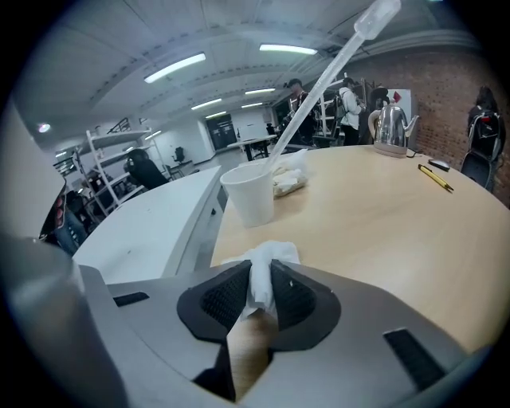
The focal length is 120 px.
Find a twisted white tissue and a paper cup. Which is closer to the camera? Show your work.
Twisted white tissue: at (259, 296), depth ≈ 9.0 cm
Paper cup: at (249, 189), depth ≈ 13.4 cm
Depths: 9.0 < 13.4
Answer: twisted white tissue
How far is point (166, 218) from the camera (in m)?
0.235
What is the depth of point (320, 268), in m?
0.103
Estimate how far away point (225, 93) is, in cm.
381.3
